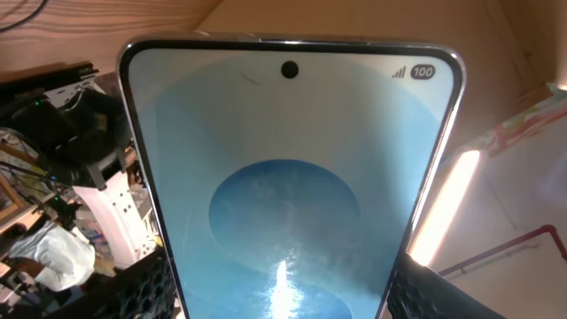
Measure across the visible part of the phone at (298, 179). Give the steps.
True size ≈ 7.1 cm
Edges: (146, 179), (430, 179)
Size in the image = 430 - 146 = 284 px
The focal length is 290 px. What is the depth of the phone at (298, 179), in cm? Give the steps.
Distance = focal length · true size / size in the image = 290 · 7.1 / 284 = 7.2 cm
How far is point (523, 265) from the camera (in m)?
2.10
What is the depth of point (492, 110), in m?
0.82
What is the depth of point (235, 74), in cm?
6.0
